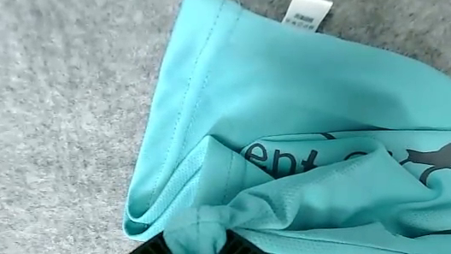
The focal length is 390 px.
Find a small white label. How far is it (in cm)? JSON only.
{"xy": [305, 10], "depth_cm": 13.3}
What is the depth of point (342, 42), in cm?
14.2
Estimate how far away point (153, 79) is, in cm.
16.0
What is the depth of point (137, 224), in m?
0.204
